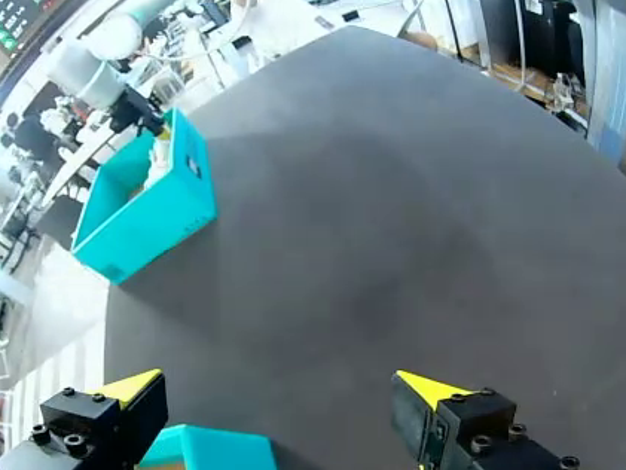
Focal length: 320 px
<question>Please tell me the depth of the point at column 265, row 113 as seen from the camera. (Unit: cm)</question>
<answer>roughly 76.8 cm</answer>
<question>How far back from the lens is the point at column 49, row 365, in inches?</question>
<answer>roughly 72.5 in</answer>
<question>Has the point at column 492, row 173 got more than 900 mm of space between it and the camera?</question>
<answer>no</answer>
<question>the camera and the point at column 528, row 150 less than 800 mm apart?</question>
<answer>yes</answer>
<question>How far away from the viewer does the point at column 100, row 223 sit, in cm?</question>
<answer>roughly 64.8 cm</answer>
